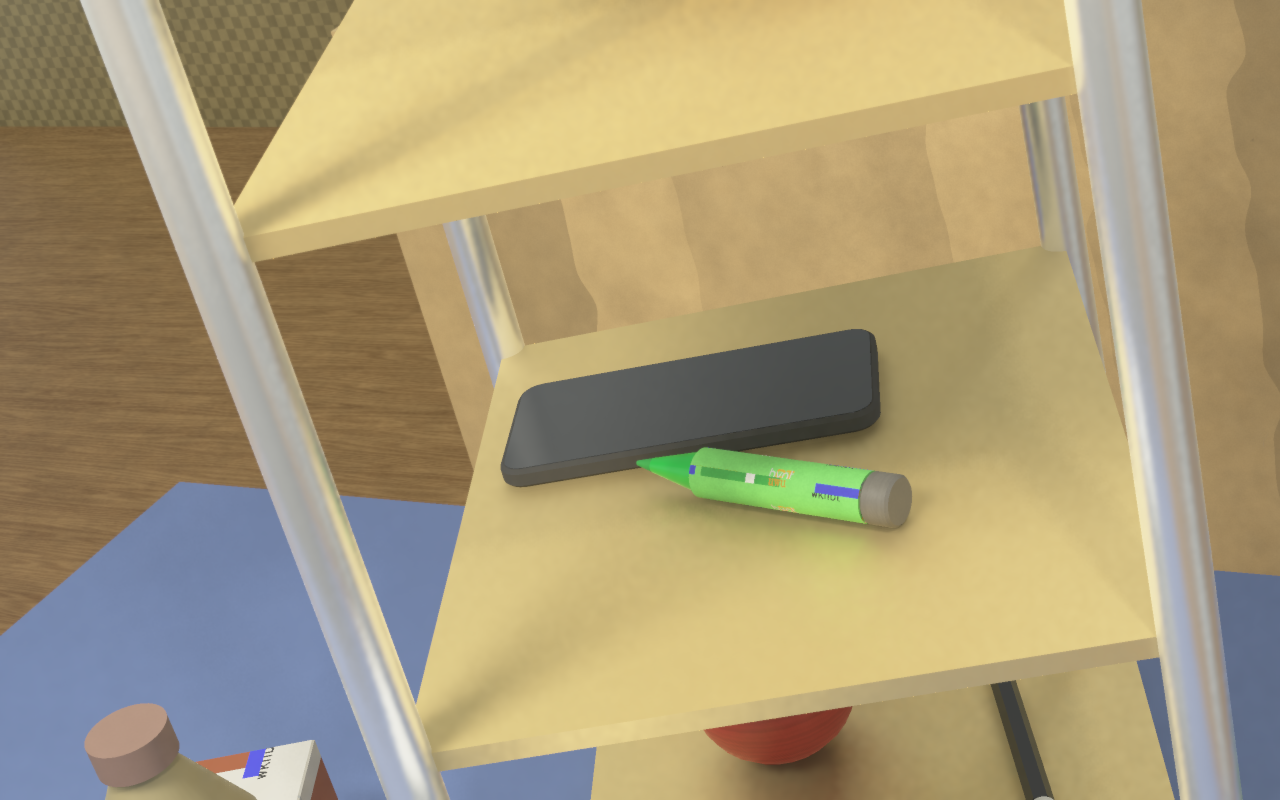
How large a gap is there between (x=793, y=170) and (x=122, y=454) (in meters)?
2.525

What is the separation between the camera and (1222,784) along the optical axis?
602 mm

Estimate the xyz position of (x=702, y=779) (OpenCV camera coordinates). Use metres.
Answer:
(0.027, 0.165, 0.867)

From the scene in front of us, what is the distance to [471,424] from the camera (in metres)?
1.526

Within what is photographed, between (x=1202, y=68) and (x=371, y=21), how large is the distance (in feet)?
1.873

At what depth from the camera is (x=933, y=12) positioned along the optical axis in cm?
56.7

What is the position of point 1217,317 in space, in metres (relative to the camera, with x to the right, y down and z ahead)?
(0.341, -0.049, 1.176)

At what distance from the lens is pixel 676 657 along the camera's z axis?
25.07 inches

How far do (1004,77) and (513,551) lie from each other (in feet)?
0.938

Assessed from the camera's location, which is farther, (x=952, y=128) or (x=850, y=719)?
(x=952, y=128)

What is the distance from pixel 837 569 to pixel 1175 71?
0.560 metres

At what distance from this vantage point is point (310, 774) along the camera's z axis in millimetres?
845

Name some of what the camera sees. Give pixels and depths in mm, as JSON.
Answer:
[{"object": "marker", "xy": [789, 485], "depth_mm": 684}]

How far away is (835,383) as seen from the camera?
75.3 cm

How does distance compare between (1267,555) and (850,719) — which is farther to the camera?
(1267,555)

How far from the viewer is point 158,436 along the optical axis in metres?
3.590

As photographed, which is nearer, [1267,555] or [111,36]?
[111,36]

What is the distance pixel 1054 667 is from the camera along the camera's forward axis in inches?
23.42
